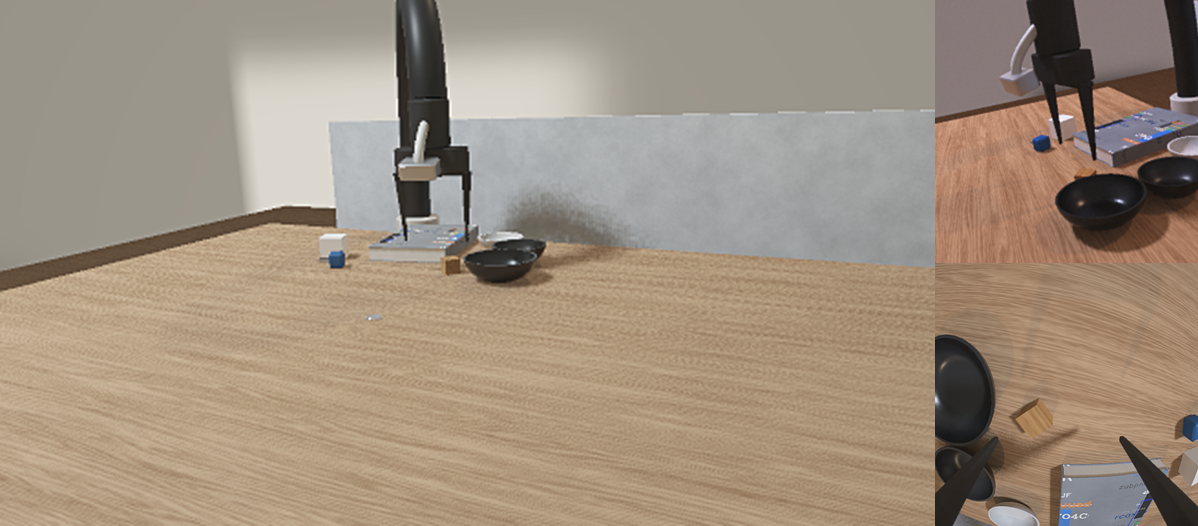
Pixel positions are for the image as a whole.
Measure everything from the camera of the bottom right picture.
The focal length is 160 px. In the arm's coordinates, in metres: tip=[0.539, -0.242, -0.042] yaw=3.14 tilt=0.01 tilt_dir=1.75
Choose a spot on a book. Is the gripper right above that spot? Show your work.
Book: pixel (1103, 494)
Spot straight below the gripper: (1058, 416)
Gap right in the image ≈ 0.053 m
Gap up in the image ≈ -0.095 m
Image right, in the arm's axes = (cos(yaw), sin(yaw)) = (cos(3.14), sin(3.14)) = (-1.000, 0.002)
Image up, in the arm's axes = (-sin(yaw), cos(yaw)) = (-0.002, -1.000)
Move = gap right × image right + gap up × image up = 0.053 × (-1.000, 0.002) + (-0.095) × (-0.002, -1.000) = (-0.053, 0.095) m
Goal = tip + move = (0.539, -0.242) + (-0.053, 0.095) = (0.486, -0.147) m
Distance to move = √((-0.053)² + 0.095²) = 0.109 m
Lined up (within 0.02 m)? 0.109 ≥ 0.02, so no
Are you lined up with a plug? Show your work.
Plug: pixel (1193, 427)
Spot straight below the gripper: (1058, 416)
Gap right in the image ≈ 0.165 m
Gap up in the image ≈ -0.013 m
Image right, in the arm's axes = (cos(yaw), sin(yaw)) = (cos(3.14), sin(3.14)) = (-1.000, 0.002)
Image up, in the arm's axes = (-sin(yaw), cos(yaw)) = (-0.002, -1.000)
Move = gap right × image right + gap up × image up = 0.165 × (-1.000, 0.002) + (-0.013) × (-0.002, -1.000) = (-0.165, 0.013) m
Goal = tip + move = (0.539, -0.242) + (-0.165, 0.013) = (0.374, -0.229) m
Distance to move = √((-0.165)² + 0.013²) = 0.166 m
Lined up (within 0.02 m)? 0.166 ≥ 0.02, so no
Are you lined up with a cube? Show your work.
Cube: pixel (1035, 418)
Spot straight below the gripper: (1058, 416)
Gap right in the image ≈ -0.021 m
Gap up in the image ≈ 0.008 m
Image right, in the arm's axes = (cos(yaw), sin(yaw)) = (cos(3.14), sin(3.14)) = (-1.000, 0.002)
Image up, in the arm's axes = (-sin(yaw), cos(yaw)) = (-0.002, -1.000)
Move = gap right × image right + gap up × image up = -0.021 × (-1.000, 0.002) + 0.008 × (-0.002, -1.000) = (0.021, -0.008) m
Goal = tip + move = (0.539, -0.242) + (0.021, -0.008) = (0.560, -0.250) m
Distance to move = √(0.021² + (-0.008)²) = 0.022 m
Lined up (within 0.02 m)? 0.022 ≥ 0.02, so no
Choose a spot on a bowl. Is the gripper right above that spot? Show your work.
Bowl: pixel (952, 390)
Spot straight below the gripper: (1058, 416)
Gap right in the image ≈ -0.119 m
Gap up in the image ≈ 0.031 m
Image right, in the arm's axes = (cos(yaw), sin(yaw)) = (cos(3.14), sin(3.14)) = (-1.000, 0.002)
Image up, in the arm's axes = (-sin(yaw), cos(yaw)) = (-0.002, -1.000)
Move = gap right × image right + gap up × image up = -0.119 × (-1.000, 0.002) + 0.031 × (-0.002, -1.000) = (0.119, -0.031) m
Goal = tip + move = (0.539, -0.242) + (0.119, -0.031) = (0.658, -0.273) m
Distance to move = √(0.119² + (-0.031)²) = 0.123 m
Lined up (within 0.02 m)? 0.123 ≥ 0.02, so no
